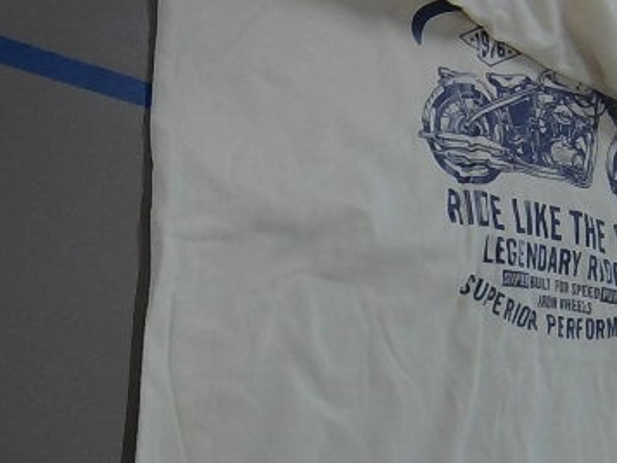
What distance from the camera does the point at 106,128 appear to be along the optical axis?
0.948ft

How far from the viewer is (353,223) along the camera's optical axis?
337mm

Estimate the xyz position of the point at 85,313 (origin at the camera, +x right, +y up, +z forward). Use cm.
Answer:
(-7.7, -2.8, 27.2)

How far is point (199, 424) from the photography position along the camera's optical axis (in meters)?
0.287

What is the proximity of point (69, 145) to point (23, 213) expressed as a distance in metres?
0.031

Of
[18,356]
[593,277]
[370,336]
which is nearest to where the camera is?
[18,356]

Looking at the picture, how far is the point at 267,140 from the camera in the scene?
1.058ft

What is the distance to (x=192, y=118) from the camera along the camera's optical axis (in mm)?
307

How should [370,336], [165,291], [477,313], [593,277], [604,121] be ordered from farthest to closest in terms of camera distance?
[604,121] → [593,277] → [477,313] → [370,336] → [165,291]

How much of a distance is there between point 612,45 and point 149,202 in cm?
26.9

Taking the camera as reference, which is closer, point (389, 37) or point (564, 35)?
point (389, 37)

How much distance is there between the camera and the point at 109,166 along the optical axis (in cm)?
28.7

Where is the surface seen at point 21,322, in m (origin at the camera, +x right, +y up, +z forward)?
(-0.095, -0.030, 0.259)

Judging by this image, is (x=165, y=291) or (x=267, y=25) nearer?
(x=165, y=291)

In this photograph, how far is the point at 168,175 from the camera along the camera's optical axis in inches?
11.69

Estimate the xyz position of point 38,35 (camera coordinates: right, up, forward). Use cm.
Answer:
(-9.6, 7.0, 28.1)

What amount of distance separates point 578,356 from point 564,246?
0.175ft

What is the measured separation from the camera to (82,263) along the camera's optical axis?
0.901 feet

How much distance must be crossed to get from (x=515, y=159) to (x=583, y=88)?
2.96 inches

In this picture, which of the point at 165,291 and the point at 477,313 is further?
the point at 477,313

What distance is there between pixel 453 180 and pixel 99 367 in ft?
0.606

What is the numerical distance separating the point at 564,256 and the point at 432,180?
0.086m

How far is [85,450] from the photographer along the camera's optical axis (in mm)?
264
